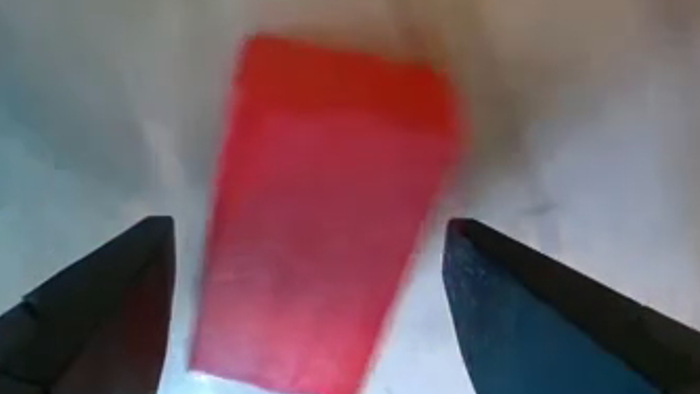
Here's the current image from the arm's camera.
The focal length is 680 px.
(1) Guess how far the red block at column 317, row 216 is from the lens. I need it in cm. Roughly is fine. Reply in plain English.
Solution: By my estimate, the red block at column 317, row 216 is 9 cm from the camera.
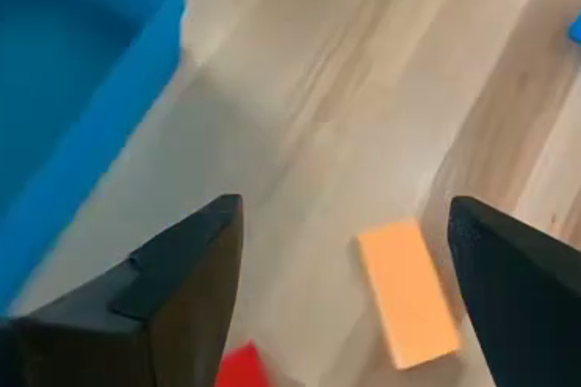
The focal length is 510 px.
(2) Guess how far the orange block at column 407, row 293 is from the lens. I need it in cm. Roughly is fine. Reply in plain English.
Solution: By my estimate, the orange block at column 407, row 293 is 23 cm from the camera.
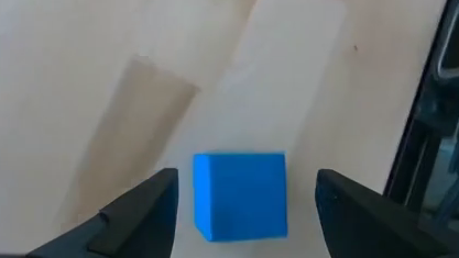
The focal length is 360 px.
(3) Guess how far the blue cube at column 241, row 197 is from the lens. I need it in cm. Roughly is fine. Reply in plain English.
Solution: By my estimate, the blue cube at column 241, row 197 is 12 cm from the camera.
